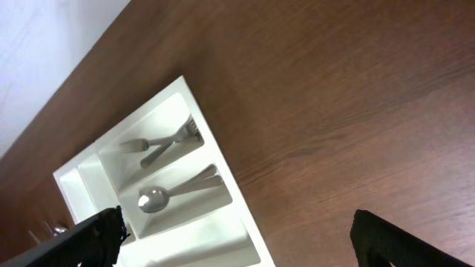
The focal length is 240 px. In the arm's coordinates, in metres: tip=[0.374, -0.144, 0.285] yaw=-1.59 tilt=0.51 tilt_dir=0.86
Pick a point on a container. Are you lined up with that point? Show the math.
Container: pixel (245, 222)
Spot straight below the gripper: (313, 135)
Gap right in the picture ≈ -0.089 m
Gap up in the picture ≈ -0.134 m
Picture right, in the arm's axes = (cos(yaw), sin(yaw)) = (cos(-1.59), sin(-1.59)) = (-0.019, -1.000)
Picture up, in the arm's axes = (-sin(yaw), cos(yaw)) = (1.000, -0.019)
Move = gap right × picture right + gap up × picture up = -0.089 × (-0.019, -1.000) + (-0.134) × (1.000, -0.019) = (-0.132, 0.092) m
Target = tip + move = (0.374, -0.144) + (-0.132, 0.092) = (0.242, -0.052) m
Length of the move = √((-0.132)² + 0.092²) = 0.161 m
Lined up (within 0.02 m)? 0.161 ≥ 0.02, so no
